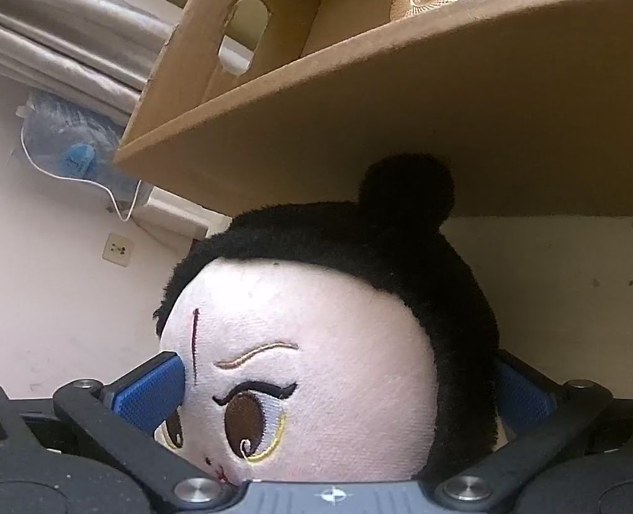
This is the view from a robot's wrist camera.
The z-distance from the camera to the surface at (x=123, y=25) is 952 millimeters.
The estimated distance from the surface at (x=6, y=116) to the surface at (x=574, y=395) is 1396 millimeters.
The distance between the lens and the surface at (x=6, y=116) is 1047 millimeters.
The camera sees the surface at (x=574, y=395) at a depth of 83 millimeters.
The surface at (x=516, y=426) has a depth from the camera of 95 millimeters.
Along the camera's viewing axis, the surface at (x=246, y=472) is 102 millimeters out.
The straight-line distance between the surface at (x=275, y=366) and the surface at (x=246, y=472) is 28 millimeters.
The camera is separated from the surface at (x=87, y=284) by 1295 millimeters.
